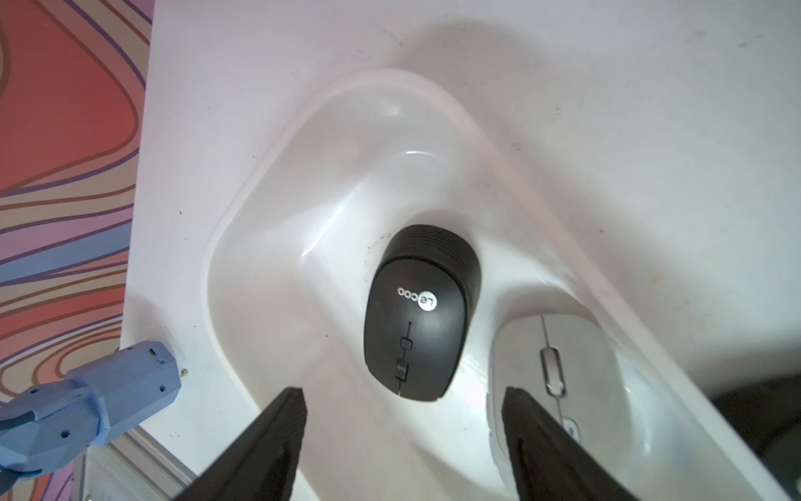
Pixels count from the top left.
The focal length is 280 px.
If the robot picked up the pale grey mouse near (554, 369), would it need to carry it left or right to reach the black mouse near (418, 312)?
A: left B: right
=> A
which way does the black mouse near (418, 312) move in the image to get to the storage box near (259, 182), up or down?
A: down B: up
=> B
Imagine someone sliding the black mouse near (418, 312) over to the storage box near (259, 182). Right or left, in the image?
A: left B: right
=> A
